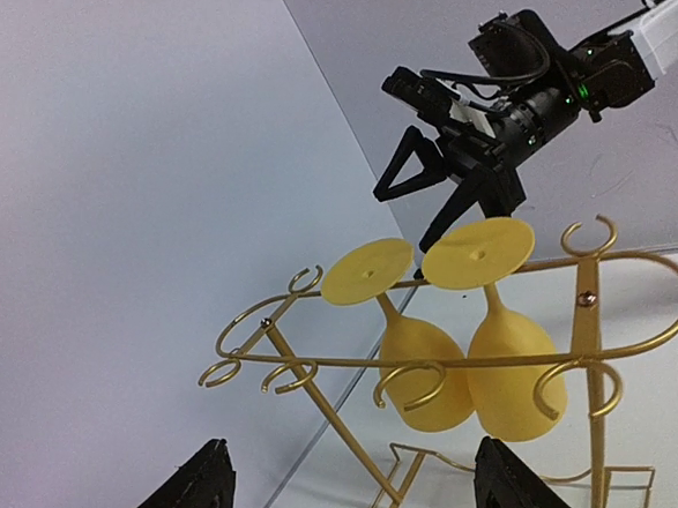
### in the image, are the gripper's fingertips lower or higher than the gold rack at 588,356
The gripper's fingertips are lower in the image.

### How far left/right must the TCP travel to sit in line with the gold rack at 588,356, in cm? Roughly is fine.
Probably 9 centimetres to the right.

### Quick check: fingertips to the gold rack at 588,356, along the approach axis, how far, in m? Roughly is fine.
I'd say 0.04 metres.

